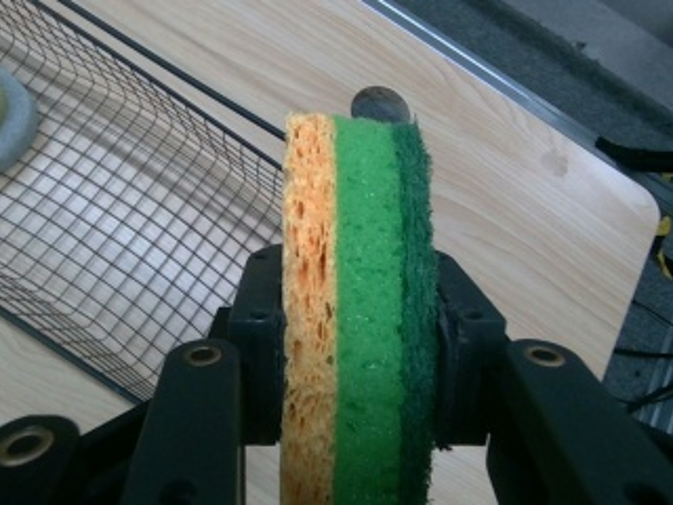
[INFO] depth reading for point column 93, row 373: 26.3 cm
[INFO] point column 667, row 482 or point column 653, row 291 in front: point column 667, row 482
[INFO] point column 453, row 377 depth: 7.7 cm
[INFO] more distant: point column 531, row 203 or point column 114, row 207: point column 531, row 203
[INFO] point column 411, row 118 observed depth: 37.6 cm
